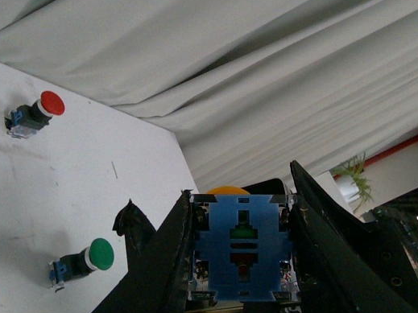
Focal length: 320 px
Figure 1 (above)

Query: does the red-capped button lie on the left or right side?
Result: left
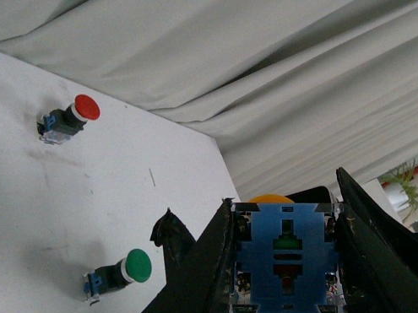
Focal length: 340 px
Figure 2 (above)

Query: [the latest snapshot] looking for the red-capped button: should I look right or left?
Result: left
